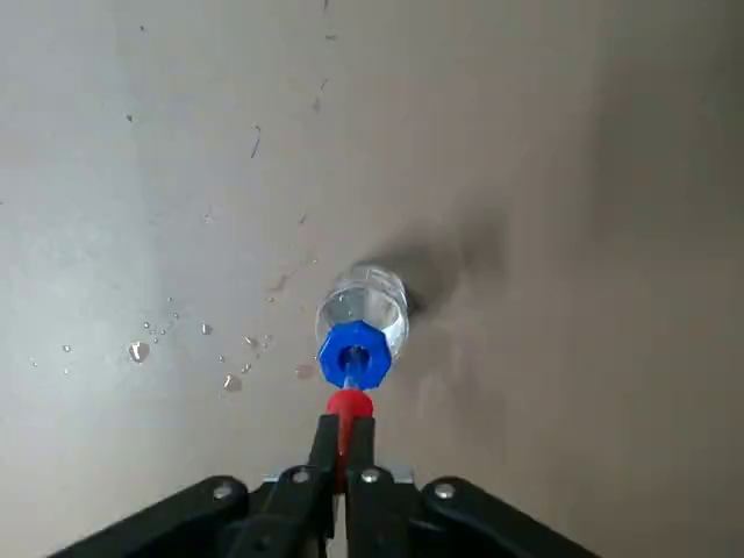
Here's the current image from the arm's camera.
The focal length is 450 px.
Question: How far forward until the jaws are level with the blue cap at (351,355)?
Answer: 3 inches

